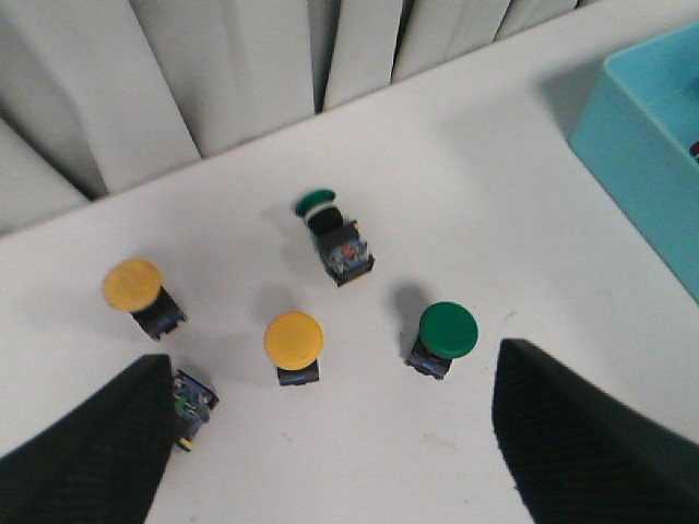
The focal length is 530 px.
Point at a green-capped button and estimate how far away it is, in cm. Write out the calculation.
Location: (448, 324)
Opposite edges: (419, 330), (477, 330)
Size in the image = 477 - 419 = 58 px
True size ~ 3.8 cm
Depth = focal length * true size / size in the image = 530 * 3.8 / 58 = 34.7 cm
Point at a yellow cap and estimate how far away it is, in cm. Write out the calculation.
Location: (295, 333)
Opposite edges: (273, 320), (314, 361)
Size in the image = sqrt((314 - 273)**2 + (361 - 320)**2) = 58 px
True size ~ 3.8 cm
Depth = focal length * true size / size in the image = 530 * 3.8 / 58 = 34.7 cm
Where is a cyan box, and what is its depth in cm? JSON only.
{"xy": [635, 135], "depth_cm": 41.8}
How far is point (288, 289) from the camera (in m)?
0.446
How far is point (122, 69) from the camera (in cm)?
35.7
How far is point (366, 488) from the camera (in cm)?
38.3
